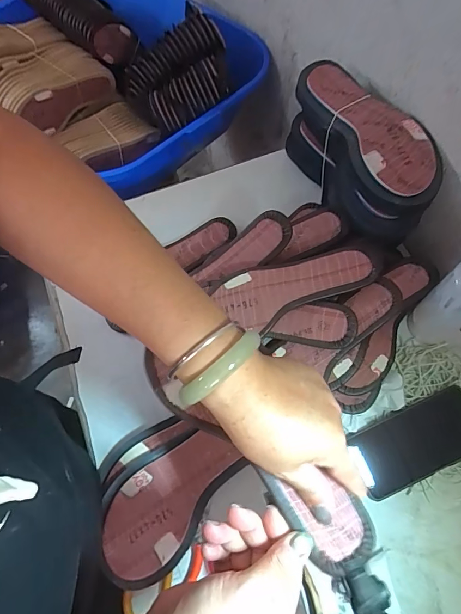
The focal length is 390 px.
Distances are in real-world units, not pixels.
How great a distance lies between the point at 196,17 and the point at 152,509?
75.2 cm

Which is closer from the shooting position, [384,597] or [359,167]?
[384,597]

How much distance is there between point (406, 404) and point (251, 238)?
0.288 metres

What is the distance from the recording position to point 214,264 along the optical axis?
1.675 ft

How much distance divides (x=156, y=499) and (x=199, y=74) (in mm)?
694

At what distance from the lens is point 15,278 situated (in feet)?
4.799

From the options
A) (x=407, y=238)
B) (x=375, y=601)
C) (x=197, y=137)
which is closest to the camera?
(x=375, y=601)

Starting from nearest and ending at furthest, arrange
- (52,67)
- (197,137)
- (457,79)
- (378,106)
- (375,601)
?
(375,601) < (457,79) < (378,106) < (197,137) < (52,67)

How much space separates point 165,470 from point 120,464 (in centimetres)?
6.1

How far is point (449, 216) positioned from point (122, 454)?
50.6 cm

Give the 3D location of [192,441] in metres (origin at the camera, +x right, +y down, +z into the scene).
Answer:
(-0.046, 0.161, 0.465)

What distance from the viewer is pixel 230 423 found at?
25.3cm

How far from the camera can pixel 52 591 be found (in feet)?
0.933

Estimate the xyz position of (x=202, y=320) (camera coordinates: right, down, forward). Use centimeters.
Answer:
(-1.8, 0.9, 25.2)

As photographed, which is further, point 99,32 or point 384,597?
point 99,32

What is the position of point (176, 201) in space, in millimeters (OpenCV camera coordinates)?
(-89, -175, 642)

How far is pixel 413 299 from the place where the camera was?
49.8cm

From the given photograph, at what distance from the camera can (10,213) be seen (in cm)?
22.6

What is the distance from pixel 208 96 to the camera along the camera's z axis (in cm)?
72.6

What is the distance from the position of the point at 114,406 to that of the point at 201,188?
0.373 meters

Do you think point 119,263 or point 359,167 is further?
point 359,167

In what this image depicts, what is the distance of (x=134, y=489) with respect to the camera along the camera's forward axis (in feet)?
1.453

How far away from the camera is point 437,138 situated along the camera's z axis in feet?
1.538
